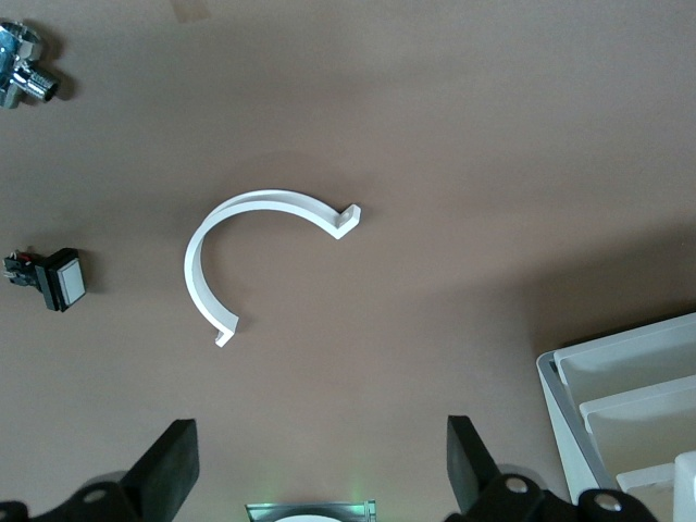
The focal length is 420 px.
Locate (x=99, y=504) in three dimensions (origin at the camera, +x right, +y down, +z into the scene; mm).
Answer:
(-60, 57, 100)

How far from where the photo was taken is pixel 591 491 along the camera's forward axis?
0.325 ft

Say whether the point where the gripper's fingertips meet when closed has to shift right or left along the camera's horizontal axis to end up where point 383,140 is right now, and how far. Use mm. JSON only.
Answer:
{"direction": "right", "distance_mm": 35}

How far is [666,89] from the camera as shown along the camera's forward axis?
31.1 cm

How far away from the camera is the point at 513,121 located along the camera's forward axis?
323 millimetres

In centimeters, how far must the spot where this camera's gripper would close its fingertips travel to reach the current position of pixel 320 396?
33.9

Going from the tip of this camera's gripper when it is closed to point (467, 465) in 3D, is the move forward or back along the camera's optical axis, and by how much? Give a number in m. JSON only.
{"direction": "back", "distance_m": 0.044}

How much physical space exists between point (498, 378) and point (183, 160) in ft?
1.30

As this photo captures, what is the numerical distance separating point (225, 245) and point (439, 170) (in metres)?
0.20

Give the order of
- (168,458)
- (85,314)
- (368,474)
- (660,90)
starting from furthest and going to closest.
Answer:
(368,474), (85,314), (660,90), (168,458)

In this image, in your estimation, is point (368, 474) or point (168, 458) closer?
point (168, 458)

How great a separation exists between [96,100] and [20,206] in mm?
126

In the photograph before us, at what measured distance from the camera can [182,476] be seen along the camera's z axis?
136 mm

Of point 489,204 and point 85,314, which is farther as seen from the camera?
point 85,314

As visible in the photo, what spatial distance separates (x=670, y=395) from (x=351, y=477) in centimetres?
39.3

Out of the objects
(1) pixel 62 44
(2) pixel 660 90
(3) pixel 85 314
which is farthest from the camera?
(3) pixel 85 314

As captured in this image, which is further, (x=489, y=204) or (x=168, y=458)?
(x=489, y=204)

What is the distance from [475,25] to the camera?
28.7 cm

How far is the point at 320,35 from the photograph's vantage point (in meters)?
0.29

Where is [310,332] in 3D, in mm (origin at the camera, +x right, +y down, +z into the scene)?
(-42, 69, 437)

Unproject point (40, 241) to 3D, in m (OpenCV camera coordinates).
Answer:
(-0.280, -0.021, 0.376)

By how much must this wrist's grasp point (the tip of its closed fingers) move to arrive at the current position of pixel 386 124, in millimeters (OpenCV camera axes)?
(37, -171, 159)

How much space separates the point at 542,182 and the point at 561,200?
2.7 cm

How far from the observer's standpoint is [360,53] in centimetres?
29.6

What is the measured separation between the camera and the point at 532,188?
353mm

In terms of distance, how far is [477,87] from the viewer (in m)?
0.31

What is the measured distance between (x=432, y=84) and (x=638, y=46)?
0.15 m
